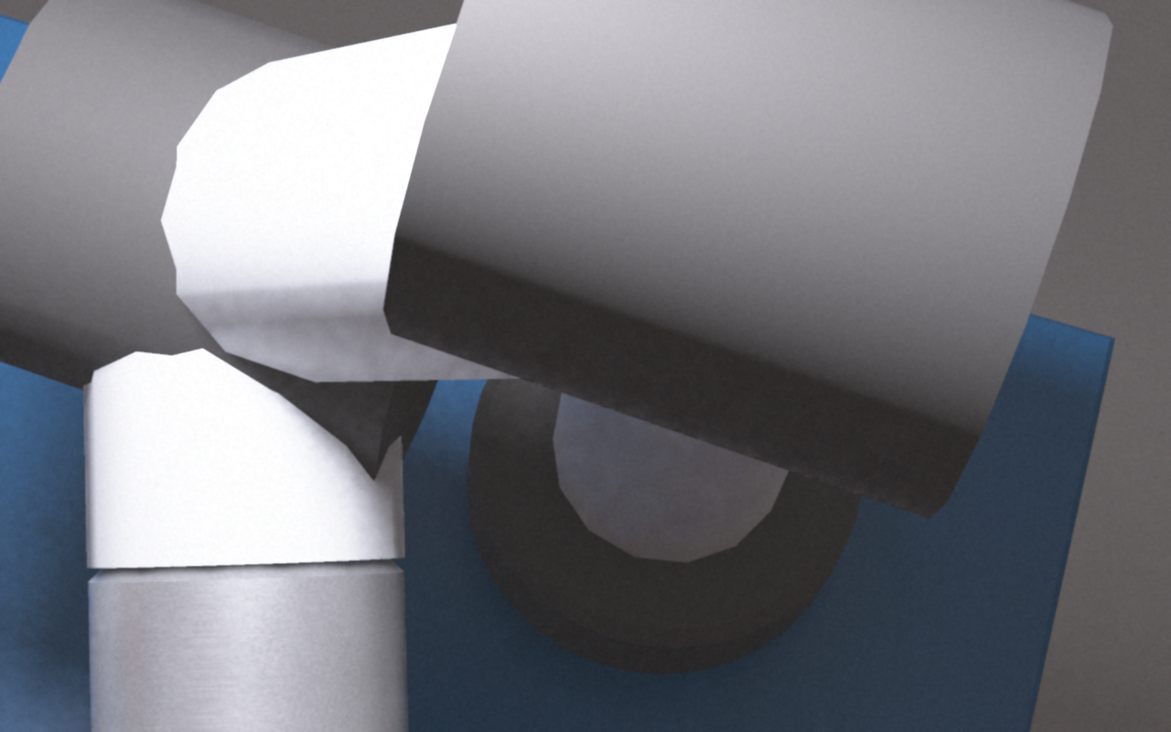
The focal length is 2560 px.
sensor-to-point [126, 602] distance:
51 centimetres
closer: point [475, 325] or point [402, 385]:
point [475, 325]
distant one of point [458, 260], point [193, 662]:
point [193, 662]
point [855, 66] camera distance:
37 centimetres
lens-to-point [982, 91] distance:
37 centimetres
line length point [402, 385] to point [855, 66]:
17 centimetres
